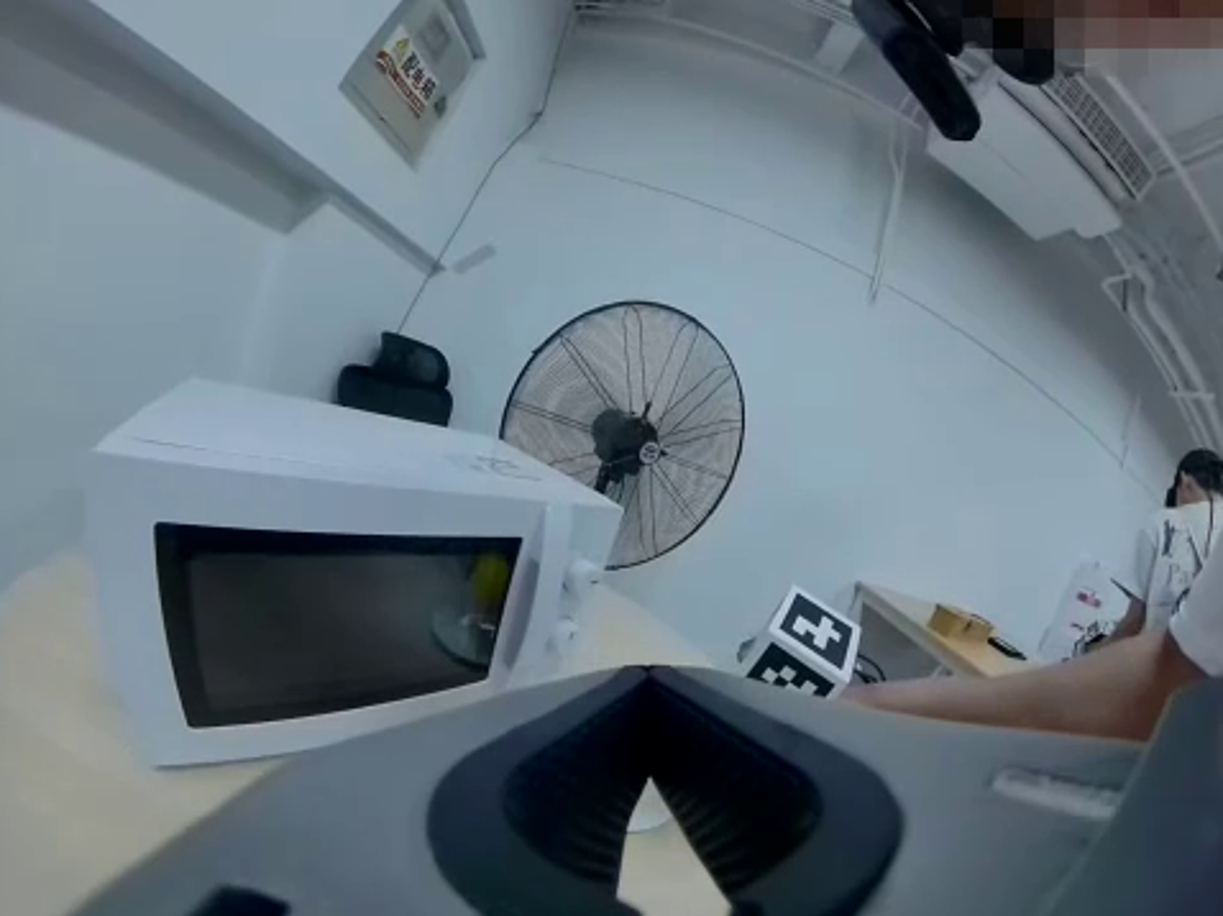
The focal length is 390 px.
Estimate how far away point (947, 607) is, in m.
1.300
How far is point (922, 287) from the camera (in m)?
1.537
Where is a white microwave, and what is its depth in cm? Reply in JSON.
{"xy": [313, 571], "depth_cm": 20.8}
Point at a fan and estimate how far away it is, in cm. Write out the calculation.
Position in the image: (625, 400)
Opposite edges: (560, 328), (710, 510)
Span in the image = sqrt((710 - 560)^2 + (510 - 328)^2) = 236 px
Actual span ≈ 66.6 cm
Depth = focal length * actual span / span in the image = 390 * 66.6 / 236 = 110.1 cm
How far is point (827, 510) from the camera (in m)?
1.680
